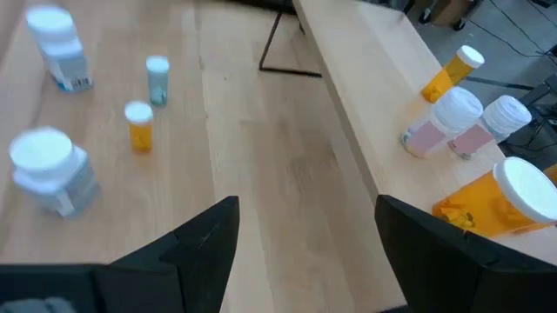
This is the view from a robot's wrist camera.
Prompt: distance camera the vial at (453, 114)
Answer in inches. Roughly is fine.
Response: 9

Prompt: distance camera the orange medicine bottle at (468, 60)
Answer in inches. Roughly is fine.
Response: 11

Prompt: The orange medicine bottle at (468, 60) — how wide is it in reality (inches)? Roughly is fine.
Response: 1

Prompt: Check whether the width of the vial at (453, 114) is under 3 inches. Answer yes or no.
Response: Yes

